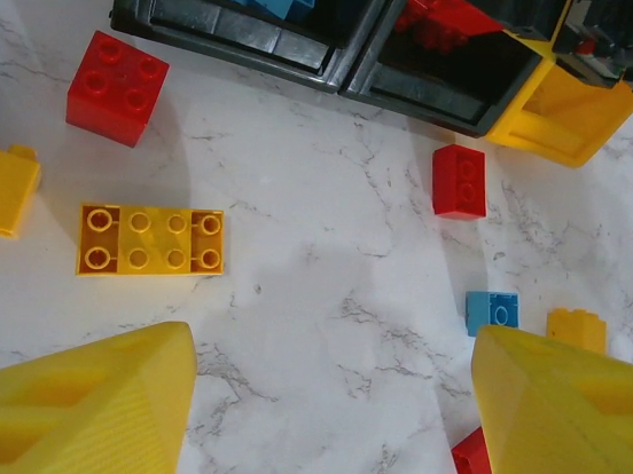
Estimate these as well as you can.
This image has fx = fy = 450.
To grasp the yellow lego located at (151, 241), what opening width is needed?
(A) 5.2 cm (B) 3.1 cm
(B) 3.1 cm
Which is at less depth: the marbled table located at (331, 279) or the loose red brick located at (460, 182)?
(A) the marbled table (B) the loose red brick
(A) the marbled table
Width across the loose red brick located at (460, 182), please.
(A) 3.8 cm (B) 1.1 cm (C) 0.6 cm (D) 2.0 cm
(A) 3.8 cm
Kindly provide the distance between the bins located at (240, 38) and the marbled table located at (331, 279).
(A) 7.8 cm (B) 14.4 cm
(B) 14.4 cm
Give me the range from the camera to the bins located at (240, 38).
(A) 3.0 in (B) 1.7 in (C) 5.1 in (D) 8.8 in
(D) 8.8 in
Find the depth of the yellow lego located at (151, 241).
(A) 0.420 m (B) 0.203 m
(B) 0.203 m
